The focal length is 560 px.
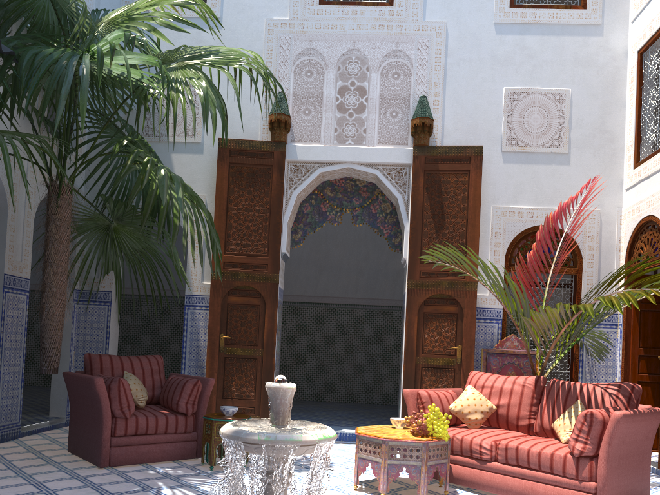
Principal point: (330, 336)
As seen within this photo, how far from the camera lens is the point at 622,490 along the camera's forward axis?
282cm

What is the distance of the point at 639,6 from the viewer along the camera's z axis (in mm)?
4598

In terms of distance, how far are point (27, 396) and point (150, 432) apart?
3.76m

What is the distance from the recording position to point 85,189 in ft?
16.3

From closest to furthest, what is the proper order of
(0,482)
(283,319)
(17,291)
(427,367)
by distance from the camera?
(0,482) → (17,291) → (427,367) → (283,319)

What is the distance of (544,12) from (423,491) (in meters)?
4.23

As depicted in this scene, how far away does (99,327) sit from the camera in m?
4.92

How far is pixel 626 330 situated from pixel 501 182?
1.59 m

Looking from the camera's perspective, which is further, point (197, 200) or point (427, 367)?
point (427, 367)

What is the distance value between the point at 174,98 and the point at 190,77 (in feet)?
0.57

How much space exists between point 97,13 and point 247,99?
4.22 feet

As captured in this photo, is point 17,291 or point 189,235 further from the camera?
point 189,235

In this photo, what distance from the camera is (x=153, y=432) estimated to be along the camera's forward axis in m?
3.50

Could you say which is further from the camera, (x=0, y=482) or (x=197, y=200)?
(x=197, y=200)

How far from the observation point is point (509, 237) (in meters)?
4.76

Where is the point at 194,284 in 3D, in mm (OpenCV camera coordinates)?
(-1175, -451, 4888)

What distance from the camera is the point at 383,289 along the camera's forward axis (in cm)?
757

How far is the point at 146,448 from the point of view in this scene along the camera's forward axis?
137 inches

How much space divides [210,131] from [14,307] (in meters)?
2.18

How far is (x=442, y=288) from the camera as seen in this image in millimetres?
4680

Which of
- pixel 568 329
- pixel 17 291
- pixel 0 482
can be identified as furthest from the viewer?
pixel 17 291

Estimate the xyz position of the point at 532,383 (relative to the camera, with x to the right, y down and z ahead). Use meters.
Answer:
(1.26, 0.29, 3.50)

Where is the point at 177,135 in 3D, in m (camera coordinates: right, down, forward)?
(-1.33, -1.76, 4.94)
